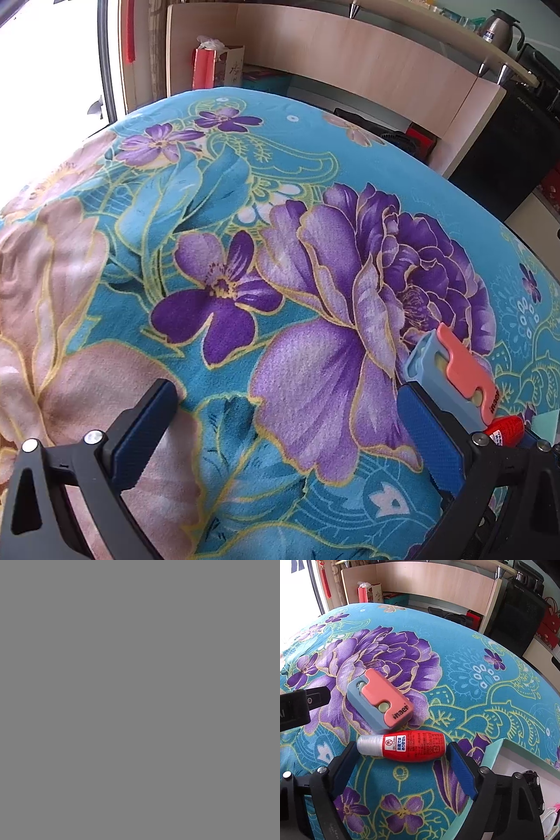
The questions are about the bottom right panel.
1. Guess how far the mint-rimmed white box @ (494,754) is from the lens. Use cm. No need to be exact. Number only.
9
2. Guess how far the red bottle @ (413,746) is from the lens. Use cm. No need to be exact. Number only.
10
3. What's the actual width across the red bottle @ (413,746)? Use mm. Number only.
26
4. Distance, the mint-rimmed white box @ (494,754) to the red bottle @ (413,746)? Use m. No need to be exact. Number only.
0.07
